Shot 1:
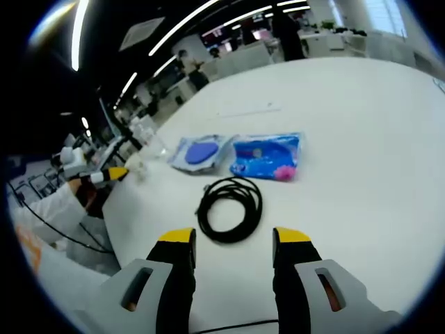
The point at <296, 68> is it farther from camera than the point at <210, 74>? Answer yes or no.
No
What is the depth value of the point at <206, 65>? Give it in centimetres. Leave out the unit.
226.2
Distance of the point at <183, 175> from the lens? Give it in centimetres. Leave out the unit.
36.4
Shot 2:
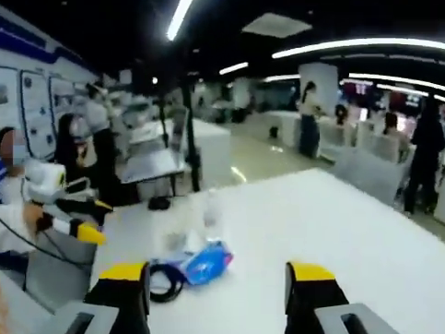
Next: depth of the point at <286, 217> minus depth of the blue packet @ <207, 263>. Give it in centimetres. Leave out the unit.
24.1
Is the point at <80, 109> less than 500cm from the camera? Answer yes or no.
Yes
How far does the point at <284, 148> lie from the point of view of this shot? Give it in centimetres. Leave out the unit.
444.1
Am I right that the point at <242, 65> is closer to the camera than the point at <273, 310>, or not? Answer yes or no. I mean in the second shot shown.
No
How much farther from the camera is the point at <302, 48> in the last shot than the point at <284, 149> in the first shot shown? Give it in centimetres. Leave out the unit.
348.9
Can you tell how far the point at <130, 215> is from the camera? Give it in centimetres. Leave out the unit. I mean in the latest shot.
72.4
